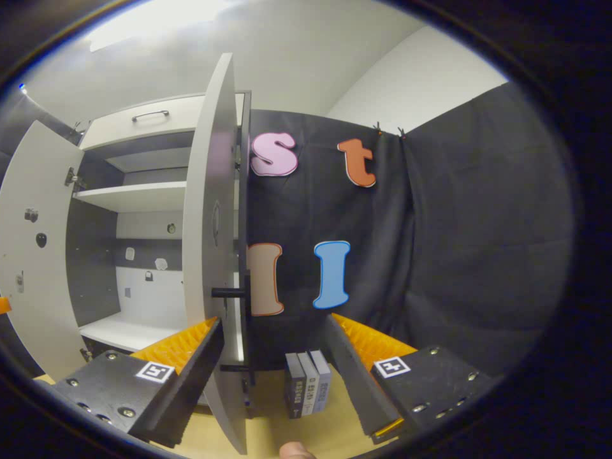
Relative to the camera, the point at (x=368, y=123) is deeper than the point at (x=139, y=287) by eighty-six centimetres.
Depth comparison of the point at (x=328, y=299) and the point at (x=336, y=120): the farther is the point at (x=336, y=120).
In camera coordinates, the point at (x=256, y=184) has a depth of seventy-three centimetres.
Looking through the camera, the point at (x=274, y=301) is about seventy-one centimetres away.
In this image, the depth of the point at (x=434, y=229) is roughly seventy-eight centimetres.
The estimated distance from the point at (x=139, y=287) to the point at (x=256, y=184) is sixty-three centimetres.
